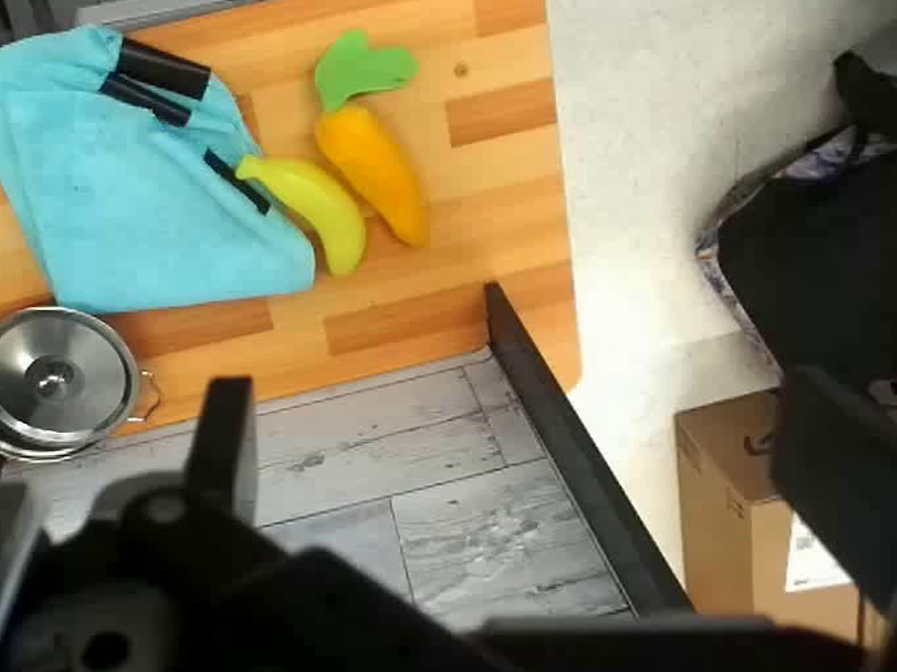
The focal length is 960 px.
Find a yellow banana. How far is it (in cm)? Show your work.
Pixel: (313, 209)
Edges: (268, 157), (362, 257)
Apparent size = √((362 − 268)² + (257 − 157)²) = 137 px
Physical size ≈ 7.8 cm
Depth = focal length × physical size ÷ apparent size = 960 × 7.8 ÷ 137 = 54.7 cm
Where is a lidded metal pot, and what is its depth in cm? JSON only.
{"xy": [49, 378], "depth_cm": 56.5}
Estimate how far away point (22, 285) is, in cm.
57.4
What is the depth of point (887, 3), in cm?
110.8
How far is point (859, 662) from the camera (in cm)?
8.9
